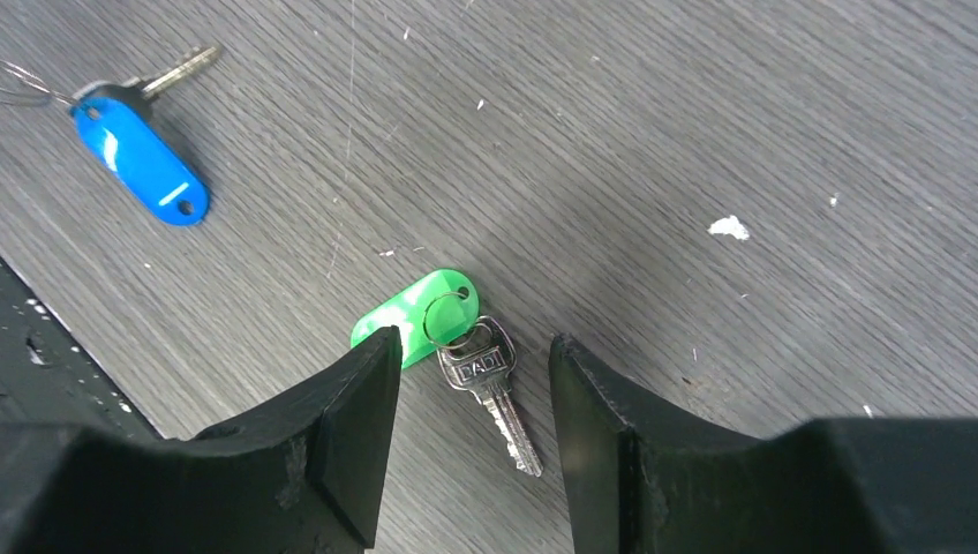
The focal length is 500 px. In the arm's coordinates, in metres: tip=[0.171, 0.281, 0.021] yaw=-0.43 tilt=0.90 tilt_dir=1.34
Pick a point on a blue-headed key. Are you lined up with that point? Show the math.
Blue-headed key: pixel (110, 110)
Going straight down, the gripper lands at: (479, 340)
Gap right in the picture ≈ -0.116 m
Gap up in the picture ≈ 0.073 m
Picture right, in the arm's axes = (cos(yaw), sin(yaw)) = (cos(-0.43), sin(-0.43)) = (0.909, -0.417)
Picture up, in the arm's axes = (-sin(yaw), cos(yaw)) = (0.417, 0.909)
Move = gap right × picture right + gap up × picture up = -0.116 × (0.909, -0.417) + 0.073 × (0.417, 0.909) = (-0.075, 0.115) m
Target = tip + move = (0.171, 0.281) + (-0.075, 0.115) = (0.096, 0.396) m
Distance to move = √((-0.075)² + 0.115²) = 0.137 m
Lined up (within 0.02 m)? 0.137 ≥ 0.02, so no
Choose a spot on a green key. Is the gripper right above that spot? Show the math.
Green key: pixel (443, 297)
Going straight down, the gripper lands at: (479, 340)
Gap right in the picture ≈ -0.010 m
Gap up in the picture ≈ 0.013 m
Picture right, in the arm's axes = (cos(yaw), sin(yaw)) = (cos(-0.43), sin(-0.43)) = (0.909, -0.417)
Picture up, in the arm's axes = (-sin(yaw), cos(yaw)) = (0.417, 0.909)
Move = gap right × picture right + gap up × picture up = -0.010 × (0.909, -0.417) + 0.013 × (0.417, 0.909) = (-0.004, 0.016) m
Target = tip + move = (0.171, 0.281) + (-0.004, 0.016) = (0.167, 0.297) m
Distance to move = √((-0.004)² + 0.016²) = 0.016 m
Lined up (within 0.02 m)? 0.016 < 0.02, so yes
